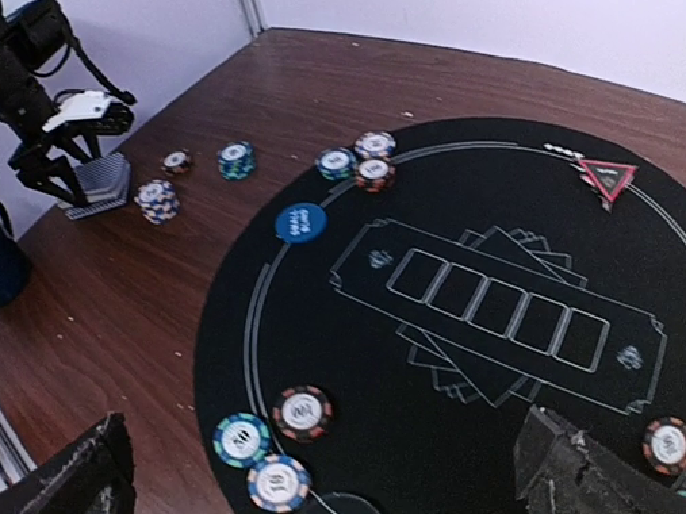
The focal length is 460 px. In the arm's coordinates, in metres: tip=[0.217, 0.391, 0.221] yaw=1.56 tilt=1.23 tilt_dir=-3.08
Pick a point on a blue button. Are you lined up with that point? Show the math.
Blue button: at (302, 222)
Where the gripper would land, going straight down: below the picture
Offset right in the picture: about -0.063 m
Offset up in the picture: about 0.269 m
Picture right, in the arm's axes = (cos(yaw), sin(yaw)) = (cos(1.56), sin(1.56)) = (0.011, 1.000)
Picture up, in the arm's axes = (-sin(yaw), cos(yaw)) = (-1.000, 0.011)
Move = offset right * picture right + offset up * picture up = -0.063 * (0.011, 1.000) + 0.269 * (-1.000, 0.011) = (-0.270, -0.060) m
Goal = tip + move = (0.217, 0.391) + (-0.270, -0.060) = (-0.053, 0.331) m
Length of the move = sqrt((-0.270)^2 + (-0.060)^2) = 0.277 m
Lined up (within 0.02 m)? 0.277 >= 0.02, so no
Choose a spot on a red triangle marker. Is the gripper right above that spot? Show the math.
Red triangle marker: at (610, 177)
Where the gripper would land, going straight down: below the picture
Offset right in the picture: about 0.238 m
Offset up in the picture: about 0.263 m
Picture right, in the arm's axes = (cos(yaw), sin(yaw)) = (cos(1.56), sin(1.56)) = (0.011, 1.000)
Picture up, in the arm's axes = (-sin(yaw), cos(yaw)) = (-1.000, 0.011)
Move = offset right * picture right + offset up * picture up = 0.238 * (0.011, 1.000) + 0.263 * (-1.000, 0.011) = (-0.260, 0.241) m
Goal = tip + move = (0.217, 0.391) + (-0.260, 0.241) = (-0.043, 0.632) m
Length of the move = sqrt((-0.260)^2 + 0.241^2) = 0.355 m
Lined up (within 0.02 m)? 0.355 >= 0.02, so no
